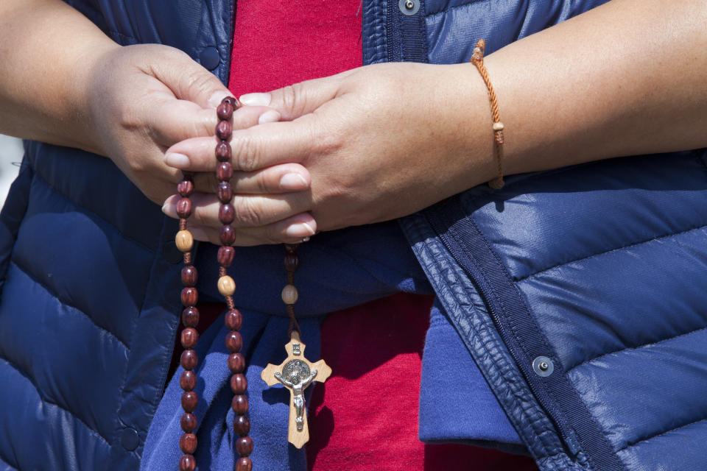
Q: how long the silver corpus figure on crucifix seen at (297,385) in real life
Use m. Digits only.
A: 0.030
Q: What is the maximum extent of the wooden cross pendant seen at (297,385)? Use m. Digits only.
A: 0.049
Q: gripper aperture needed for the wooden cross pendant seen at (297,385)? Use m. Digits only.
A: 0.025
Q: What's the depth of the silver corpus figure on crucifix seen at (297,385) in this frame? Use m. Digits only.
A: 0.421
